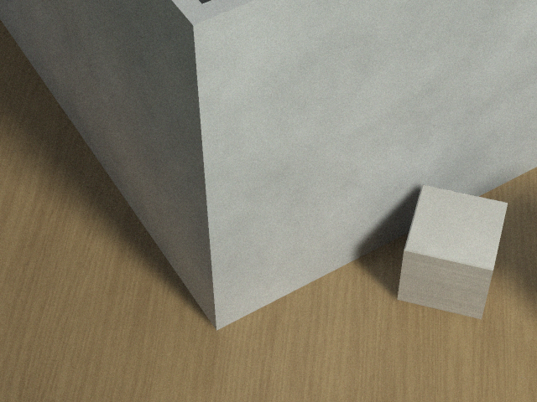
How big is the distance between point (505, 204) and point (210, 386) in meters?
0.184

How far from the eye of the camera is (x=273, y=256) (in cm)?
61.3

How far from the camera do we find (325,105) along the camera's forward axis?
21.54 inches

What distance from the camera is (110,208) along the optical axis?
68.7cm

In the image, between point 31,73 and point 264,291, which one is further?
point 31,73

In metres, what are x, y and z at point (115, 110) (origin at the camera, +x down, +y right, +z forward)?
(-0.048, -0.081, 0.625)

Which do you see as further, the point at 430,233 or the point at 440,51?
the point at 430,233

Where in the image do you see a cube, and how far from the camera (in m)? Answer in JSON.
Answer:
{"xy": [451, 251], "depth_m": 0.608}

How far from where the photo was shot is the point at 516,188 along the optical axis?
2.279ft

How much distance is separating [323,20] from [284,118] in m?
0.054

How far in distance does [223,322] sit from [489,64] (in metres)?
0.195

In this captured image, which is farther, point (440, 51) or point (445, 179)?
point (445, 179)

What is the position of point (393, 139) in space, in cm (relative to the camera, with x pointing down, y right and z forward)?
(-3.1, 6.4, 59.9)

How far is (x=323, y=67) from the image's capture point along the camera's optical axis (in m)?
0.527

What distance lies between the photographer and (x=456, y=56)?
22.75 inches

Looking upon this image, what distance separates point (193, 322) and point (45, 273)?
0.090 metres

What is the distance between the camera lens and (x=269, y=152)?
1.801 feet

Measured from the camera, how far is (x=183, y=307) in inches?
25.31
